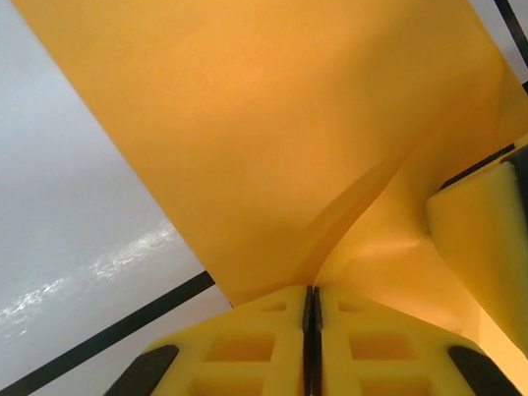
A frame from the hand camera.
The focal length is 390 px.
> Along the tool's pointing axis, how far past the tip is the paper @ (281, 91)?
2.4 cm
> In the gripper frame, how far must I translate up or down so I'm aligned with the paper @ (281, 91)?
up by 4.5 cm
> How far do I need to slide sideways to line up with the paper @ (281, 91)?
left by 0.8 cm
